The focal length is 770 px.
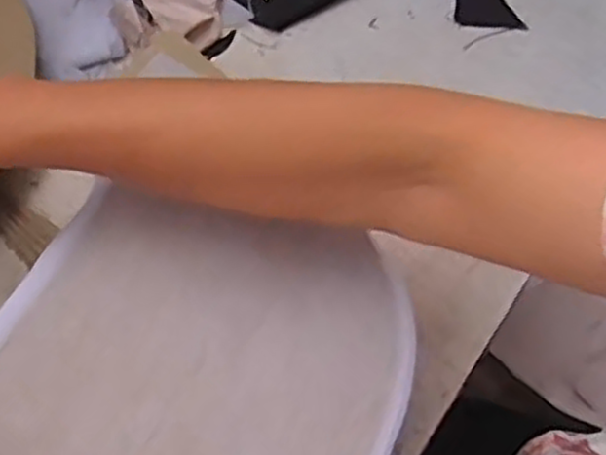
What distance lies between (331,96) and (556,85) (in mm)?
267

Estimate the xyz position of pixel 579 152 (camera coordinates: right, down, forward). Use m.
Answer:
(0.097, -0.028, 0.289)

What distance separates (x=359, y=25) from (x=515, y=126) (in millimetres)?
252

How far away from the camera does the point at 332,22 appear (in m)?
0.531

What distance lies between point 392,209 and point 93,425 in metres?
0.162

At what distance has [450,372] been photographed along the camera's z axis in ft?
1.490

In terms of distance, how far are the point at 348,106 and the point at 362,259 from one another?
94 mm

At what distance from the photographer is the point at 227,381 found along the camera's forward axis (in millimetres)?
362

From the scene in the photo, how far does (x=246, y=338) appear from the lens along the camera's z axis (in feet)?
1.216

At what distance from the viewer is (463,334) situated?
1.530 feet

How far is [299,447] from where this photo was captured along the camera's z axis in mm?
357

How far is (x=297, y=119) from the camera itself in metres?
0.327

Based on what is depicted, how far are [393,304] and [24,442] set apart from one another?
183 millimetres

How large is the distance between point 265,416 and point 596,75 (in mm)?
345

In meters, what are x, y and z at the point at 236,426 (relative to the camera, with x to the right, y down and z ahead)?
(-0.032, 0.089, 0.356)

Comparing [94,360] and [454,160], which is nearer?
[454,160]

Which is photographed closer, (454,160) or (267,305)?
(454,160)

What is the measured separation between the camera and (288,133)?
32.9 centimetres

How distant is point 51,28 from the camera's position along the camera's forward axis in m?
0.487

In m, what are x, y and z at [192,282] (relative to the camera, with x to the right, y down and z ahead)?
(-0.055, 0.026, 0.374)
